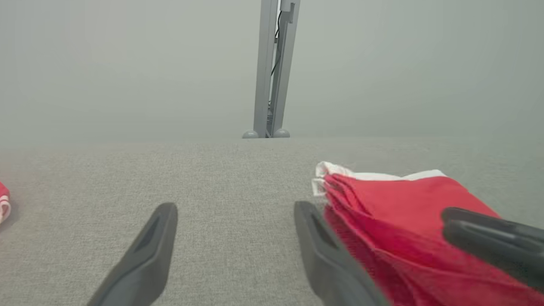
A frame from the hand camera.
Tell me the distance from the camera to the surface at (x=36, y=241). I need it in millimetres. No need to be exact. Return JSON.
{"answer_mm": 208}
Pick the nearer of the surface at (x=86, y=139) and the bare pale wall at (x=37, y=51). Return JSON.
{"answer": "bare pale wall at (x=37, y=51)"}
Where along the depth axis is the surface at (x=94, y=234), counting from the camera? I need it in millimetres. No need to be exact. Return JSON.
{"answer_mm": 220}
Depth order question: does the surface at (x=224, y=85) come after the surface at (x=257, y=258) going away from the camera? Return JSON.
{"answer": true}
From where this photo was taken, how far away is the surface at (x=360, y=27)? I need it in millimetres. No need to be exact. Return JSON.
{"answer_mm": 643}
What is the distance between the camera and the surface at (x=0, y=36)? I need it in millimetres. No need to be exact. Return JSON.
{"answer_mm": 515}
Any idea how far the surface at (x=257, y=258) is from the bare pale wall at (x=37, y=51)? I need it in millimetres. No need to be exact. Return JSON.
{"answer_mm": 620}
